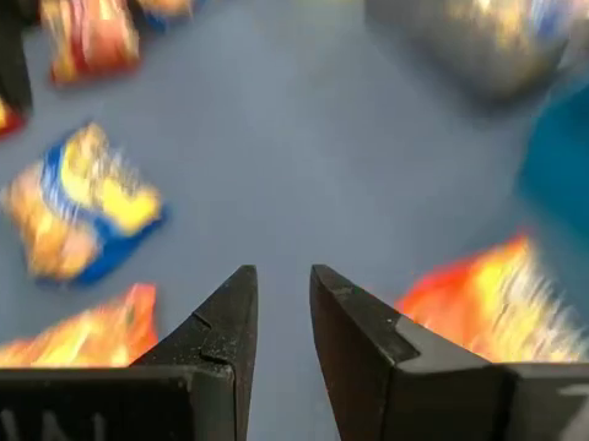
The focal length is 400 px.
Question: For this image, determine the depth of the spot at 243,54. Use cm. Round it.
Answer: 40 cm, roughly.

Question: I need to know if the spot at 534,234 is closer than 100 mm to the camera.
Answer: No

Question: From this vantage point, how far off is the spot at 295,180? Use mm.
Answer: The spot at 295,180 sits about 315 mm away.

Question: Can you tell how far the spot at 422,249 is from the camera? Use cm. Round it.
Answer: The spot at 422,249 sits about 27 cm away.

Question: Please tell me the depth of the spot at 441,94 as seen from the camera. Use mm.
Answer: Somewhere near 339 mm.

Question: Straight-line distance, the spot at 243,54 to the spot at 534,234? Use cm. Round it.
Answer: Estimated: 30 cm.

